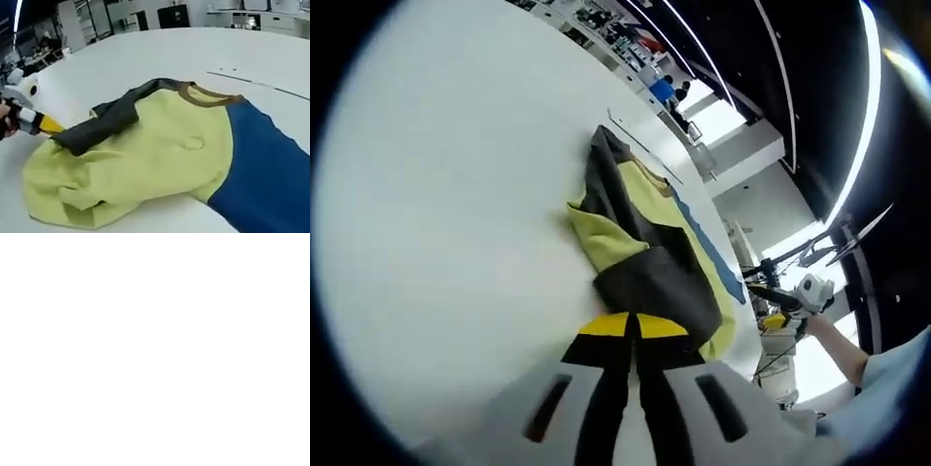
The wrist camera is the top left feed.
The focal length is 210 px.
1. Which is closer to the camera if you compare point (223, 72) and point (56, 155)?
point (56, 155)
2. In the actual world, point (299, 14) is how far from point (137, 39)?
~1896 mm
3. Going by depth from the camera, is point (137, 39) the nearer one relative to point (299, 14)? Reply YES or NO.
YES
